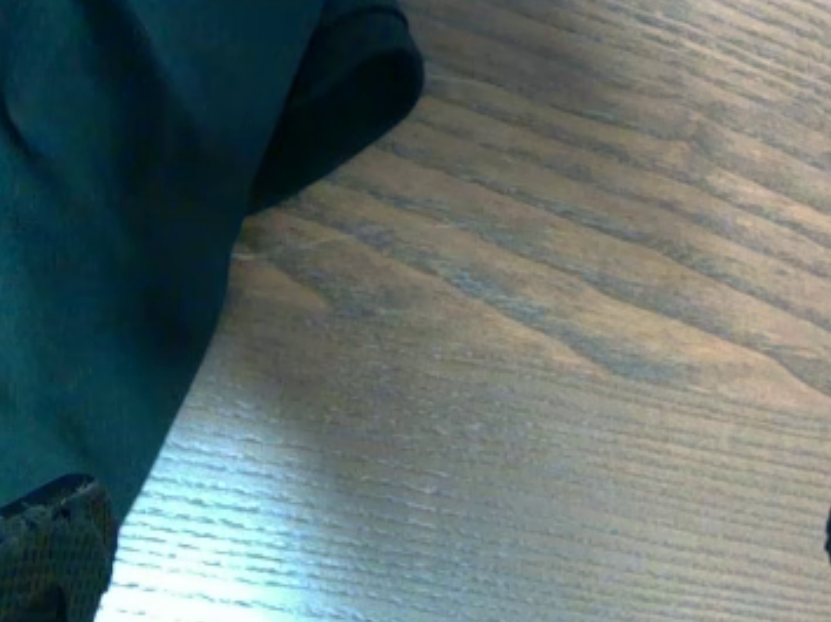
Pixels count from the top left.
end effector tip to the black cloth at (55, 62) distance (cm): 13.1
